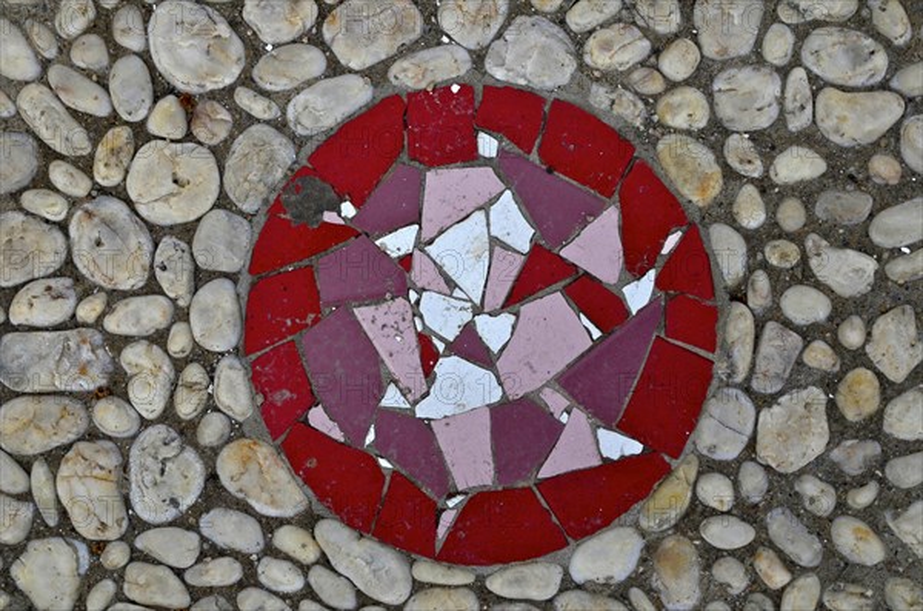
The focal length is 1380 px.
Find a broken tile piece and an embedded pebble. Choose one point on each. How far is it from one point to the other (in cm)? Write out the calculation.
Broken tile piece: at (542, 345), depth ≈ 114.1 cm
Embedded pebble: at (93, 490), depth ≈ 113.5 cm
Gap in the image plane ≈ 38.7 cm
Depth gap = 114.1 - 113.5 = 0.6 cm
Straight-line distance = sqrt(gap in the image plane^2 + depth gap^2) = sqrt(38.7^2 + 0.6^2) = 38.7 cm
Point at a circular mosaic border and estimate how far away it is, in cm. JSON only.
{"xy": [642, 256], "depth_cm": 113.9}
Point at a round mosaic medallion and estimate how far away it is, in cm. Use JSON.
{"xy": [480, 322], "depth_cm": 114.3}
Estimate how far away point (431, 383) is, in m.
1.14
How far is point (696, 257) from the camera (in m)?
1.14
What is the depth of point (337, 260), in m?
1.14
